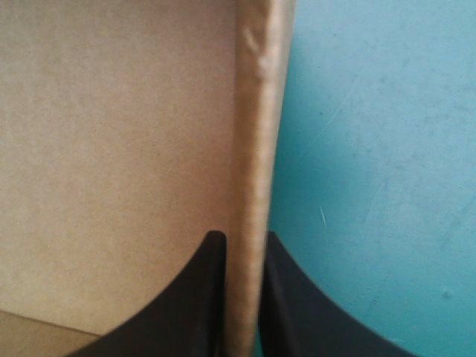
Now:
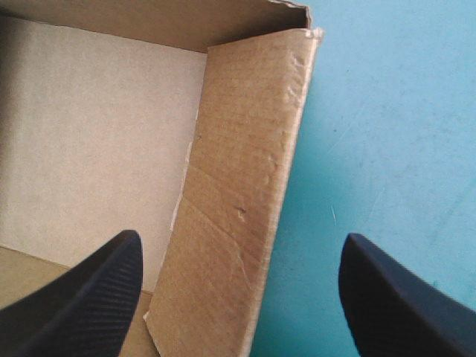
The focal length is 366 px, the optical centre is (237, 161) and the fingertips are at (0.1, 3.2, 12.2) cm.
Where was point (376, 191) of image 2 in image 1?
[374, 187]
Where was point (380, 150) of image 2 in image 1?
[378, 136]
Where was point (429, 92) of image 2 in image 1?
[440, 59]
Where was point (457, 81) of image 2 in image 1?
[474, 43]
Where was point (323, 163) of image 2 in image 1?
[308, 155]
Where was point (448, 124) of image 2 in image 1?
[464, 100]
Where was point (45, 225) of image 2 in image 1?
out of view
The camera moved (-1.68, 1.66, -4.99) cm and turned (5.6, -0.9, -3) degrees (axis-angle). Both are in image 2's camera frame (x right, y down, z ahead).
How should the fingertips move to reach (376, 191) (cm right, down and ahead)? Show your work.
In image 1: (374, 187)
Lens distortion: small
Without the rotation = (374, 187) rotated by (-5.6, 0.9, 3) degrees = (380, 231)
Parallax in y = 231 - 191 = 40 px
Pixels from centre = 231 - 161 = 70 px
Depth = (focal length * move down - pixels from centre * move ahead) / parallax = (366 * 1.66 - 70 * (-4.99)) / 40 = (607.56 - (-349.3)) / 40 = 956.86 / 40 = 23.9 cm
Right of the camera = (x - centre x) * depth / focal length = (376 - 237) * 23.9 / 366 = 9.1 cm
Down from the camera = (y - centre y) * depth / focal length = (191 - 161) * 23.9 / 366 = 2.0 cm
Offset = (right, down, depth) - fingertips = (9.1, 2.0, 23.9) - (0.1, 3.2, 12.2) = (9.0, -1.2, 11.7) cm
Between the fingers? no
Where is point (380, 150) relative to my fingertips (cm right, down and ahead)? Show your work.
In image 1: (378, 136)
Lens distortion: small
Without the rotation = (378, 136) rotated by (-5.6, 0.9, 3) degrees = (385, 179)
Parallax in y = 179 - 150 = 29 px
Pixels from centre = 179 - 161 = 18 px
Depth = (focal length * move down - pixels from centre * move ahead) / parallax = (366 * 1.66 - 18 * (-4.99)) / 29 = (607.56 - (-89.82)) / 29 = 697.38 / 29 = 24.0 cm
Right of the camera = (x - centre x) * depth / focal length = (380 - 237) * 24.0 / 366 = 9.4 cm
Down from the camera = (y - centre y) * depth / focal length = (150 - 161) * 24.0 / 366 = -0.7 cm
Offset = (right, down, depth) - fingertips = (9.4, -0.7, 24.0) - (0.1, 3.2, 12.2) = (9.3, -3.9, 11.8) cm
Between the fingers? no
